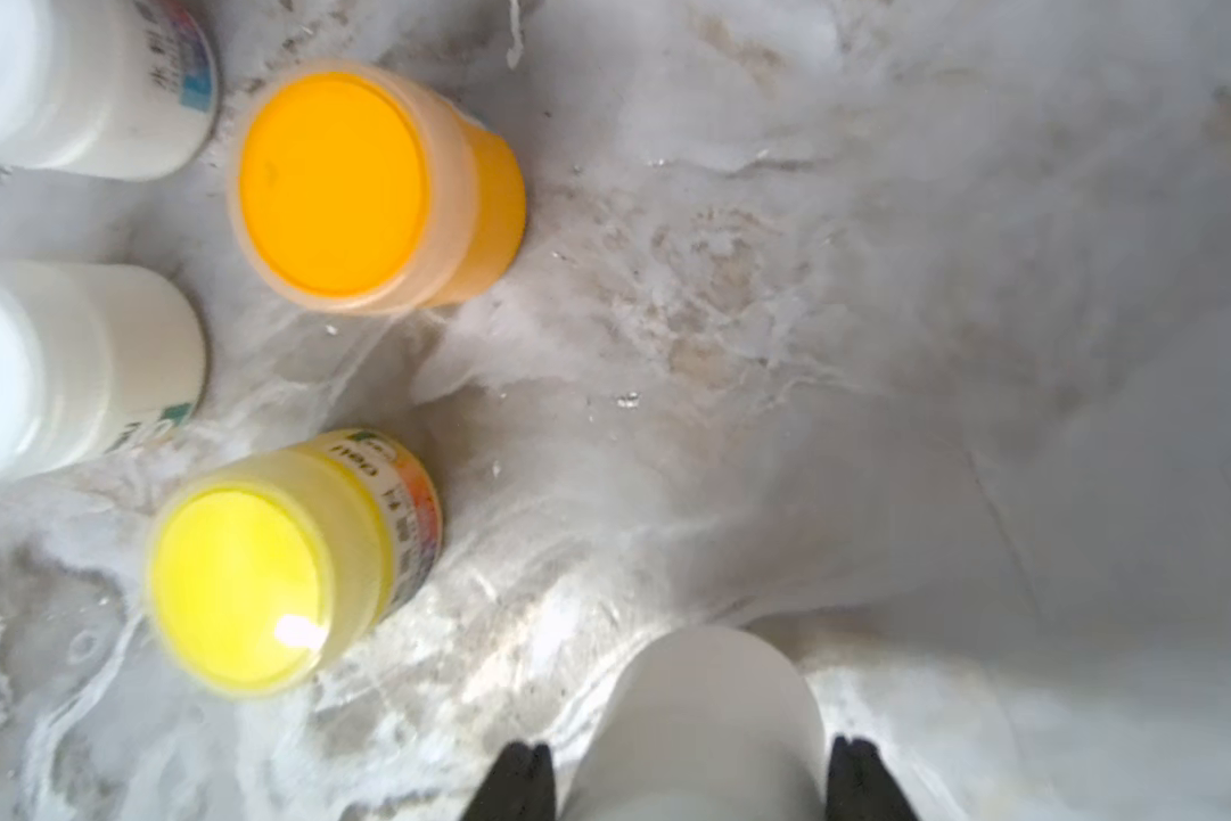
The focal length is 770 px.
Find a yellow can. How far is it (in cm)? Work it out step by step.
Position in the image: (293, 541)
Opposite edges: (251, 457), (336, 651)
Apparent size = √((336 − 251)² + (651 − 457)²) = 212 px
Real size ≈ 3.1 cm
Distance from the camera = focal length × real size ÷ apparent size = 770 × 3.1 ÷ 212 = 11.3 cm
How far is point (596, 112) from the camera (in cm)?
13.5
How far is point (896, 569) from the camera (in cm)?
13.3
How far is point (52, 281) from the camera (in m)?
0.127
